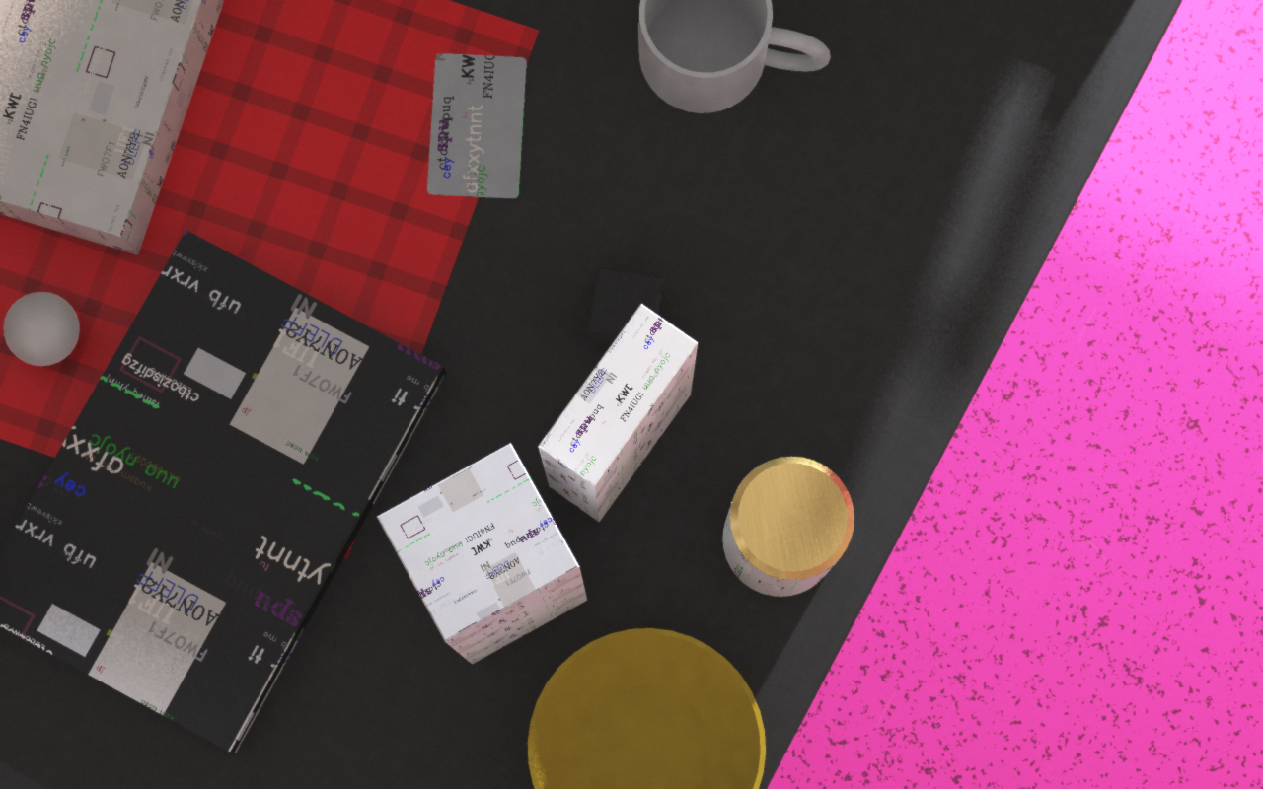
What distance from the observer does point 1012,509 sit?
213.4cm

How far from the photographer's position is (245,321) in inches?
58.25

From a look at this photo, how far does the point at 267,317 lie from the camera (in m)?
1.480

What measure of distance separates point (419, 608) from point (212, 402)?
16.7cm

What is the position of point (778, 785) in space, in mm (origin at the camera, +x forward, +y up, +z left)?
(2099, -319, -120)

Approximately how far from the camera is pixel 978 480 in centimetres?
213.8

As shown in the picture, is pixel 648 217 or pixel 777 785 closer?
pixel 648 217

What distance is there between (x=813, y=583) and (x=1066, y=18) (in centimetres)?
37.8

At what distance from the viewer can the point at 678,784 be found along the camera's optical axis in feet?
4.786

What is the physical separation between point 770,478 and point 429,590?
20.8 cm

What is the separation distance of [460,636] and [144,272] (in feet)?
1.184

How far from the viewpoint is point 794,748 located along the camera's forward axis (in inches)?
82.82

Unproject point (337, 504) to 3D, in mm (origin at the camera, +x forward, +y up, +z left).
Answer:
(1463, -63, 167)

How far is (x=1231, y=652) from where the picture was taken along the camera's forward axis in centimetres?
211.5

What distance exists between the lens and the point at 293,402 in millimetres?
1472
